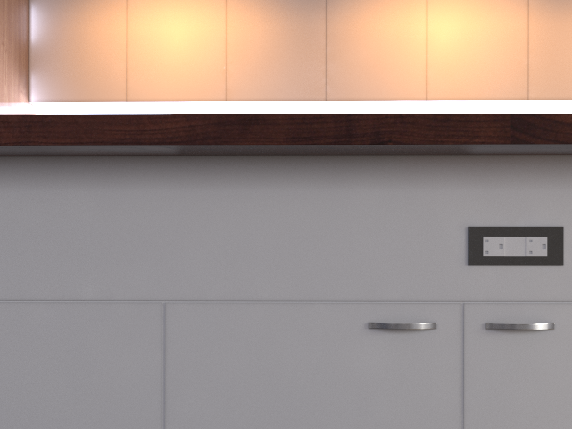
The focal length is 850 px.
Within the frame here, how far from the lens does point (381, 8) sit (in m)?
4.20

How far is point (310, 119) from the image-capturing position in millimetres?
1369

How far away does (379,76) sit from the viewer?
13.7ft

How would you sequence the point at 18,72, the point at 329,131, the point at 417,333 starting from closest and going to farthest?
the point at 329,131 → the point at 417,333 → the point at 18,72

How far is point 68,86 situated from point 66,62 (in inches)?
4.6

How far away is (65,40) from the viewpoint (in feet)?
13.8

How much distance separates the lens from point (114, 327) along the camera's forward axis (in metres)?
1.47

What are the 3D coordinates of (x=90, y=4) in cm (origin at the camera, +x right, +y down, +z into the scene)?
(-96, -102, 423)

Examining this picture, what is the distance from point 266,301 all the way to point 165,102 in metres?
2.88

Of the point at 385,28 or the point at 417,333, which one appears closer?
the point at 417,333

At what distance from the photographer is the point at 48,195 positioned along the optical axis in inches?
58.6

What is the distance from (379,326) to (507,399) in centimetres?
25

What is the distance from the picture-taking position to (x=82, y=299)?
4.84 ft

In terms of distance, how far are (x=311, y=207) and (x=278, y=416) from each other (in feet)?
1.20

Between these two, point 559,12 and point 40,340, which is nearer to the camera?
point 40,340

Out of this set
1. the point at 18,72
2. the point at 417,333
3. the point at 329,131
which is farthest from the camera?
the point at 18,72

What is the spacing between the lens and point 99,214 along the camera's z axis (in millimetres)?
1485

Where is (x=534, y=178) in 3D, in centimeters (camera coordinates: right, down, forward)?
(43, -6, 147)

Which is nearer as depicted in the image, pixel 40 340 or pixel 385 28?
pixel 40 340

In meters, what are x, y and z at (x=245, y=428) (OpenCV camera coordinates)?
(-0.07, 0.37, 1.45)

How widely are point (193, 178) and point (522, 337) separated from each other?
63cm

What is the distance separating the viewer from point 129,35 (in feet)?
13.8

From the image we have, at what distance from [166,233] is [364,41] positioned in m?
2.91
